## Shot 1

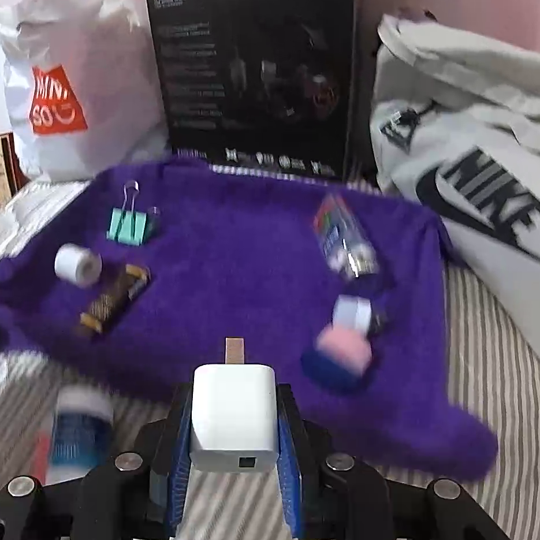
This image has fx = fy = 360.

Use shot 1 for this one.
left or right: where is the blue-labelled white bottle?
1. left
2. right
1
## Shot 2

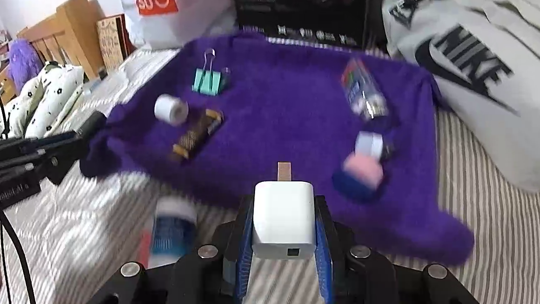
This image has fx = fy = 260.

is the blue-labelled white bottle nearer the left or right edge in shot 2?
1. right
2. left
2
